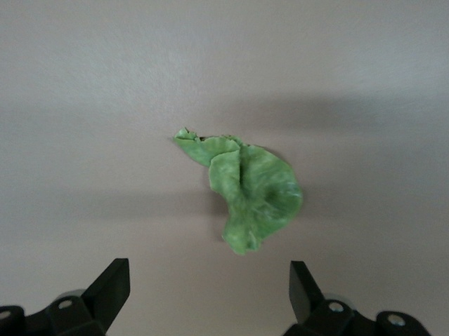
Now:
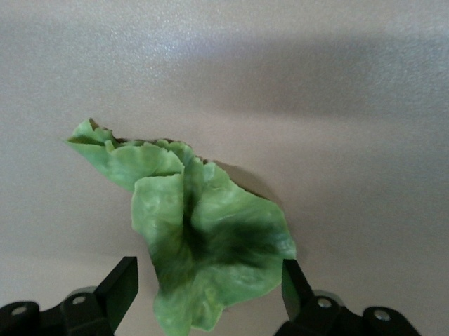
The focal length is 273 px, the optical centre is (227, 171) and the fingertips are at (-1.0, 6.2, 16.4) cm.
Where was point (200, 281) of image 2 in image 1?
[248, 218]
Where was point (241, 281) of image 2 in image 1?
[271, 217]
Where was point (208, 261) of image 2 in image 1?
[253, 204]
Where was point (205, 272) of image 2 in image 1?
[251, 212]
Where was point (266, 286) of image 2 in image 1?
[287, 219]
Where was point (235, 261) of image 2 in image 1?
[267, 205]
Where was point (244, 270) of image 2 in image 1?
[272, 210]
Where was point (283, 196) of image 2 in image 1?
[292, 160]
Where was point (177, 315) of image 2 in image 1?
[239, 234]
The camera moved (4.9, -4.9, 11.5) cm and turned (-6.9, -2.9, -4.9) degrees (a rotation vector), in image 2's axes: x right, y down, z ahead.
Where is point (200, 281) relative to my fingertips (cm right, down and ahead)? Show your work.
Match in image 1: (248, 218)
Lens distortion: small
Corrected for the turn = (248, 218) rotated by (6.9, 2.9, 4.9) degrees = (259, 187)
Disparity in y = 187 - 281 = -94 px
Pixels from centre = 187 - 171 = 16 px
Depth = (focal length × move down - pixels from centre × move ahead) / disparity = (273 × (-4.9) - 16 × 11.5) / (-94) = (-1337.7 - 184) / (-94) = -1521.7 / (-94) = 16.2 cm
Right of the camera = (x - centre x) × depth / focal length = (200 - 227) × 16.2 / 273 = -1.6 cm
Down from the camera = (y - centre y) × depth / focal length = (281 - 171) × 16.2 / 273 = 6.5 cm
From the fingertips = (right, down, depth) - fingertips = (-1.6, 6.5, 16.2) - (-1.0, 6.2, 16.4) = (-0.6, 0.3, -0.2) cm
Would the fingertips close on that exact spot? yes
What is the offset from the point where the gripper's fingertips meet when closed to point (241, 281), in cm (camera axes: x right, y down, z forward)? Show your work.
Match in image 1: (271, 217)
Lens distortion: small
Corrected for the turn = (271, 217) rotated by (6.9, 2.9, 4.9) degrees = (282, 188)
Disparity in y = 188 - 281 = -93 px
Pixels from centre = 188 - 171 = 17 px
Depth = (focal length × move down - pixels from centre × move ahead) / disparity = (273 × (-4.9) - 17 × 11.5) / (-93) = (-1337.7 - 195.5) / (-93) = -1533.2 / (-93) = 16.5 cm
Right of the camera = (x - centre x) × depth / focal length = (241 - 227) × 16.5 / 273 = 0.8 cm
Down from the camera = (y - centre y) × depth / focal length = (281 - 171) × 16.5 / 273 = 6.6 cm
From the fingertips = (right, down, depth) - fingertips = (0.8, 6.6, 16.5) - (-1.0, 6.2, 16.4) = (1.8, 0.4, 0.1) cm
Would the fingertips close on that exact spot? yes
